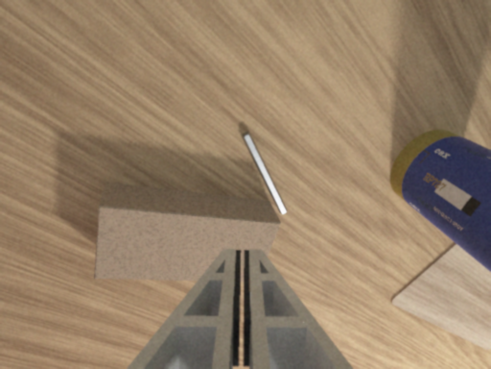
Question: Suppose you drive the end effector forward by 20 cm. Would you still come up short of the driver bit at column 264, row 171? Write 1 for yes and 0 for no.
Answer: 0

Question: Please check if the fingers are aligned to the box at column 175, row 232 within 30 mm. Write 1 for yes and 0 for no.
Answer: 0

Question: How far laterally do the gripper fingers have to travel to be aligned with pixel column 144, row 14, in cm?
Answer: Looks like 5 cm to the left.

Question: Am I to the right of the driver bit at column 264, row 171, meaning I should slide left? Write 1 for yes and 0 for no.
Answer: 0

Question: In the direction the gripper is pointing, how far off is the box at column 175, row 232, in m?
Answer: Something like 0.09 m.

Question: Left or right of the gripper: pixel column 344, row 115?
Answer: For pixel column 344, row 115, it's right.

